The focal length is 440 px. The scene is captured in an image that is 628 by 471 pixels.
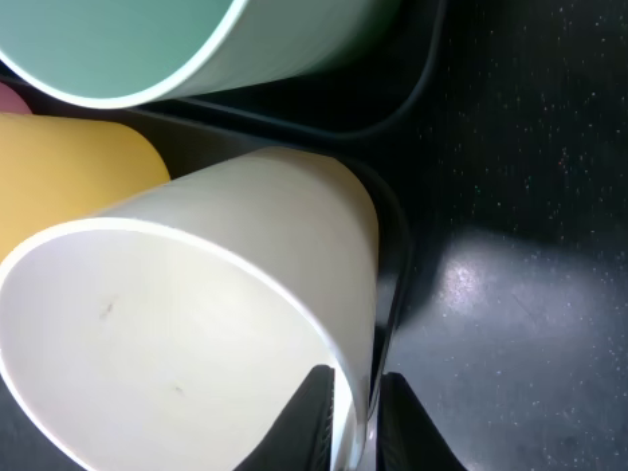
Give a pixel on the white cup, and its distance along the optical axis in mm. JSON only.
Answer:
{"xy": [196, 328], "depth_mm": 135}

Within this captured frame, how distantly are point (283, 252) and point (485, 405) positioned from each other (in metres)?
0.116

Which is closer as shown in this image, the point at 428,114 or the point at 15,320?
the point at 15,320

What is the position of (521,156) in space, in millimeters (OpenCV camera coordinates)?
(63, -24, 127)

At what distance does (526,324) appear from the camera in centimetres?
14.2

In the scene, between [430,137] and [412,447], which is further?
[430,137]

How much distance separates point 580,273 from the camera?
0.130 meters

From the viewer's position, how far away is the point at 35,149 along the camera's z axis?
0.143 m

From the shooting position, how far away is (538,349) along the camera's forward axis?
0.142m

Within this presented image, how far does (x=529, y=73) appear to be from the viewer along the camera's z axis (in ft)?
0.394

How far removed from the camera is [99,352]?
0.383 ft

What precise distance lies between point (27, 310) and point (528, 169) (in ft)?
0.441

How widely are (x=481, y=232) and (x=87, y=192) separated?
129 millimetres

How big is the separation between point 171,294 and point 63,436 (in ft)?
0.141

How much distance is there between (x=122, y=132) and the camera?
0.178 m

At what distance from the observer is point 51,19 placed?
9.3 cm

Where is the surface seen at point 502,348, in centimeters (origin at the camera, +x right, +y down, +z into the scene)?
(6.6, 4.0, 14.8)
